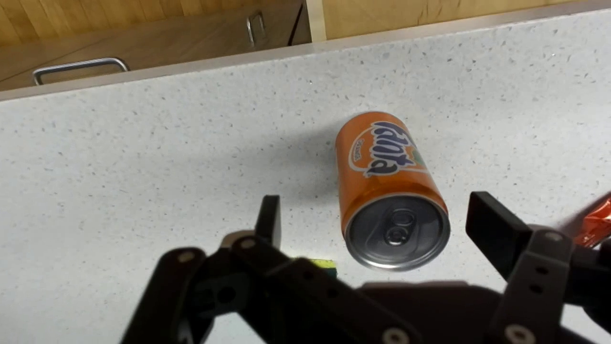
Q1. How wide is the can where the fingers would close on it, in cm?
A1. 5.1

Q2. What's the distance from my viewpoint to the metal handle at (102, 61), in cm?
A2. 35.9

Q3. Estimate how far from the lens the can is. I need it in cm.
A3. 17.7

